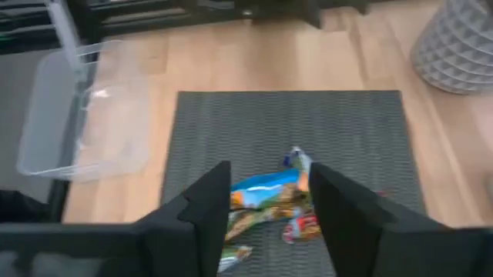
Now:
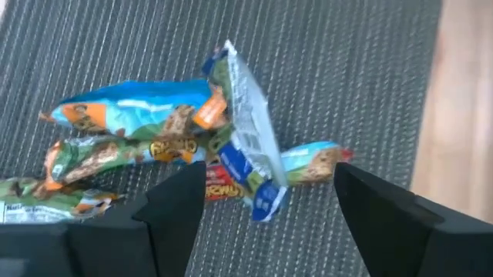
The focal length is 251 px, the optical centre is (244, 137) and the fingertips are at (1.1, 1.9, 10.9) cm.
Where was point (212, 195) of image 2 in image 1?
[309, 234]
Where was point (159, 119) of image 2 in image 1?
[274, 193]
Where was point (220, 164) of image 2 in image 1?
[313, 212]
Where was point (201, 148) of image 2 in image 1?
[297, 206]
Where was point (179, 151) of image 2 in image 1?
[284, 211]
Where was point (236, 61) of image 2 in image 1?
[303, 155]
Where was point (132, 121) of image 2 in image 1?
[257, 198]
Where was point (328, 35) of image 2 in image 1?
[346, 131]
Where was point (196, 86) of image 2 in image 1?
[289, 172]
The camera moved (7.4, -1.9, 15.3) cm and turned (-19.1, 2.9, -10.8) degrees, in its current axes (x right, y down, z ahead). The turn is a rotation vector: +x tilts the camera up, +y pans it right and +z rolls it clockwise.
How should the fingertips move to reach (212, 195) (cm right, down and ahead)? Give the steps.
Match in image 1: (309, 234)
Lens distortion: small
Corrected for the turn = (309, 234) rotated by (19.1, -2.9, 10.8) degrees = (281, 154)
Disparity in x = 281 - 212 = 69 px
Pixels from centre = 281 - 244 = 37 px
Depth = (focal length × move right - pixels from centre × move ahead) / disparity = (251 × 7.4 - 37 × 15.3) / 69 = (1857.4 - 566.1) / 69 = 1291.3 / 69 = 18.7 cm
Right of the camera = (x - centre x) × depth / focal length = (212 - 244) × 18.7 / 251 = -2.4 cm
Down from the camera = (y - centre y) × depth / focal length = (195 - 137) × 18.7 / 251 = 4.3 cm
Offset = (right, down, depth) - fingertips = (-2.4, 4.3, 18.7) - (1.1, 1.9, 10.9) = (-3.5, 2.4, 7.8) cm
If I closed now, would that point be between the fingertips? no
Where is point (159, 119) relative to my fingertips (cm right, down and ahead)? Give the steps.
Match in image 1: (274, 193)
Lens distortion: small
Corrected for the turn = (274, 193) rotated by (19.1, -2.9, 10.8) degrees = (258, 112)
Disparity in x = 258 - 159 = 99 px
Pixels from centre = 258 - 244 = 14 px
Depth = (focal length × move right - pixels from centre × move ahead) / disparity = (251 × 7.4 - 14 × 15.3) / 99 = (1857.4 - 214.2) / 99 = 1643.2 / 99 = 16.6 cm
Right of the camera = (x - centre x) × depth / focal length = (159 - 244) × 16.6 / 251 = -5.6 cm
Down from the camera = (y - centre y) × depth / focal length = (119 - 137) × 16.6 / 251 = -1.2 cm
Offset = (right, down, depth) - fingertips = (-5.6, -1.2, 16.6) - (1.1, 1.9, 10.9) = (-6.7, -3.1, 5.7) cm
If I closed now, would that point be between the fingertips? no
